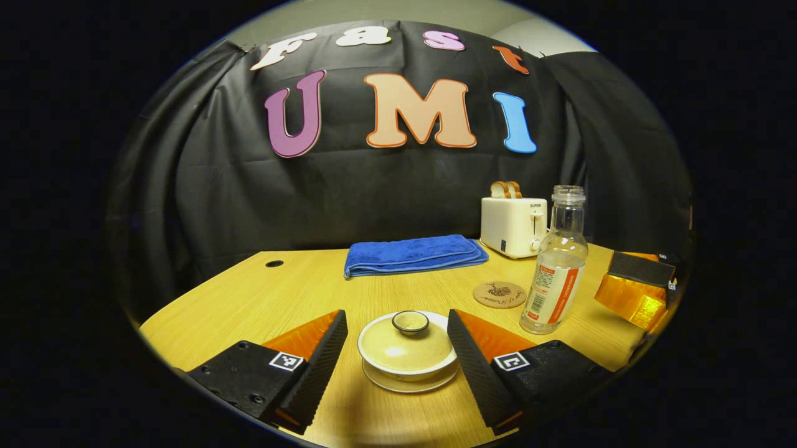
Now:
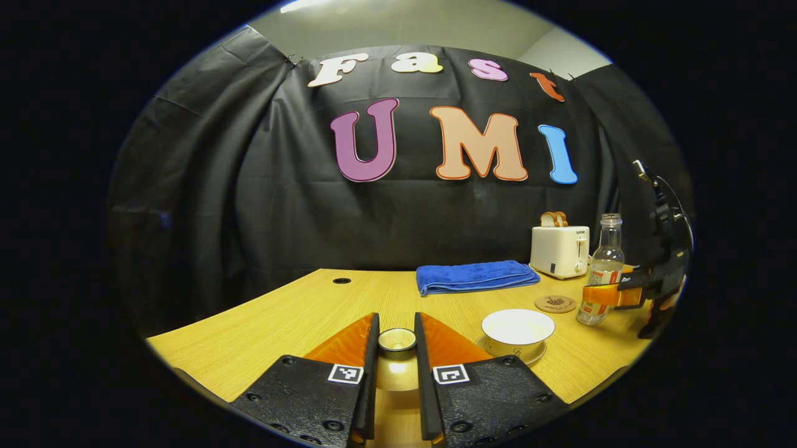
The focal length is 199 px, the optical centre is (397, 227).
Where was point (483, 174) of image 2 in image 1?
[422, 140]
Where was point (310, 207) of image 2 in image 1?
[244, 189]
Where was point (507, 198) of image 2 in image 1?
[452, 167]
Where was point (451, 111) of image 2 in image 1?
[388, 77]
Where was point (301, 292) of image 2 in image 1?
[233, 278]
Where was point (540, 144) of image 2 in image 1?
[493, 111]
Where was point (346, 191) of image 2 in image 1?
[279, 168]
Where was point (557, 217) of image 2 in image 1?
[509, 187]
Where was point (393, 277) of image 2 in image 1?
[327, 257]
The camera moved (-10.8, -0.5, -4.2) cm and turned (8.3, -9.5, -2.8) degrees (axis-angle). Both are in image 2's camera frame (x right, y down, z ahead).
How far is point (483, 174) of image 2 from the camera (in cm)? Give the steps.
In image 1: (422, 140)
Lens distortion: too large to triangulate
Depth ~ 60.0 cm
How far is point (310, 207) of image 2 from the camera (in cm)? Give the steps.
In image 1: (244, 189)
Lens distortion: too large to triangulate
Depth ~ 65.0 cm
